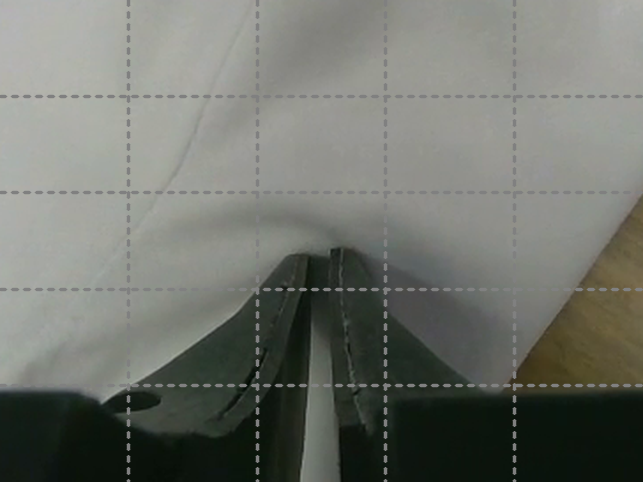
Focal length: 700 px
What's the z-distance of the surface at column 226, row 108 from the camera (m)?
~0.152 m
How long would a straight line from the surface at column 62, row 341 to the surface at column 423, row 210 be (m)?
~0.089 m
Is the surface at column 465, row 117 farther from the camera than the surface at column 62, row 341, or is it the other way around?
the surface at column 62, row 341
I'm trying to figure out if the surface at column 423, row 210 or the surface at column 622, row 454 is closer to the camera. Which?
the surface at column 622, row 454
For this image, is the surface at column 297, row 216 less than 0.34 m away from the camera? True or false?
true
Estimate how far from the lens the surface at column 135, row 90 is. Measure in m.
~0.159 m
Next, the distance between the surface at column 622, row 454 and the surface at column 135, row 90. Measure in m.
~0.146 m
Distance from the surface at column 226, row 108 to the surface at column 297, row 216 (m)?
~0.028 m
